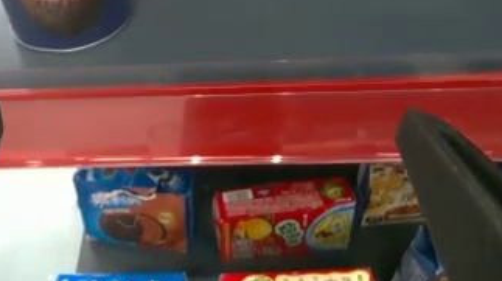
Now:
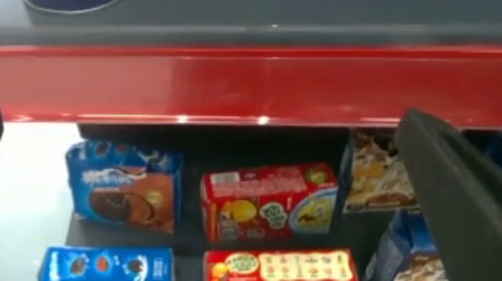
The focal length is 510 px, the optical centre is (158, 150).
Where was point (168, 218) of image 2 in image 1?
[181, 237]
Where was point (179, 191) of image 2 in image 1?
[191, 211]
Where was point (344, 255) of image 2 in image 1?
[364, 274]
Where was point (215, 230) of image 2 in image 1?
[229, 249]
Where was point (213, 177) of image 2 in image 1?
[226, 195]
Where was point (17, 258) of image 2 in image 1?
[29, 280]
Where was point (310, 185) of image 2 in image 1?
[326, 200]
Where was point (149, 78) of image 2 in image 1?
[150, 119]
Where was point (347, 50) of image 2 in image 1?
[361, 83]
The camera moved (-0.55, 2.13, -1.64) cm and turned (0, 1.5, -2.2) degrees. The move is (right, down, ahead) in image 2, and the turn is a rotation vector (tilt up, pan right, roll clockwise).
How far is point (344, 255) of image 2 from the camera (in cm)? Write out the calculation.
In image 1: (364, 274)
Lens distortion: small
With the camera's turn undone = (364, 274) rotated by (0, -1.5, 2.2) degrees = (344, 280)
Shift in y = 280 − 255 = 25 px
Pixels from centre = 280 − 150 = 130 px
Depth = (focal length × move down − pixels from centre × move ahead) / shift = (510 × 2.13 − 130 × (-1.64)) / 25 = (1086.3 − (-213.2)) / 25 = 1299.5 / 25 = 52.0 cm
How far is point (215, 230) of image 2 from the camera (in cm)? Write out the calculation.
In image 1: (229, 249)
Lens distortion: small
With the camera's turn undone = (229, 249) rotated by (0, -1.5, 2.2) degrees = (212, 251)
Shift in y = 251 − 230 = 21 px
Pixels from centre = 251 − 150 = 101 px
Depth = (focal length × move down − pixels from centre × move ahead) / shift = (510 × 2.13 − 101 × (-1.64)) / 21 = (1086.3 − (-165.64)) / 21 = 1251.94 / 21 = 59.6 cm
